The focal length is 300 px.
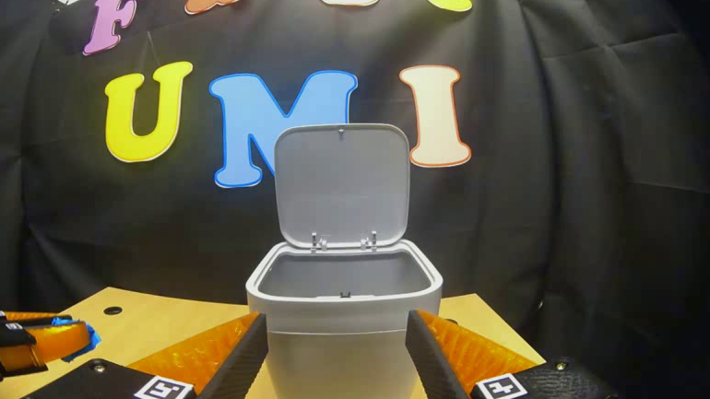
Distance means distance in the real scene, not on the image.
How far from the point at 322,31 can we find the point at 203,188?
1.741 ft

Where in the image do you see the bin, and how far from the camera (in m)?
(342, 352), 0.256 m

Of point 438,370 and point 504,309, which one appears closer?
point 438,370

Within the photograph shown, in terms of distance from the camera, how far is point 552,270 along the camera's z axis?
0.708 meters

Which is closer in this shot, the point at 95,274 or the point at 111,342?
the point at 111,342

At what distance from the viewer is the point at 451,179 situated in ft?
2.287

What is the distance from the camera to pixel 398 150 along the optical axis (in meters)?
0.418

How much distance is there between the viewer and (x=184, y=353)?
91 millimetres

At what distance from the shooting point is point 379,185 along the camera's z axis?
1.420ft

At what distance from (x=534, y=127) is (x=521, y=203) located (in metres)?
0.244

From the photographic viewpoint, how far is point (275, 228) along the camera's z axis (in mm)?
660

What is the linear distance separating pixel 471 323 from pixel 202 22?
3.650ft

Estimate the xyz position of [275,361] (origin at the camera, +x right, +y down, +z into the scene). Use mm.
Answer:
(-79, 193, 255)

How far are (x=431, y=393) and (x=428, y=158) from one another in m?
0.638

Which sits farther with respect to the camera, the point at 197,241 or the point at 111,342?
the point at 197,241

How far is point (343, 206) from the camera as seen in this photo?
1.441ft

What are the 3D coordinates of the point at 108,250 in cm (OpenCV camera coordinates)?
(-68.8, 16.9, 60.0)

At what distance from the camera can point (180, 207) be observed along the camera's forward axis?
24.57 inches
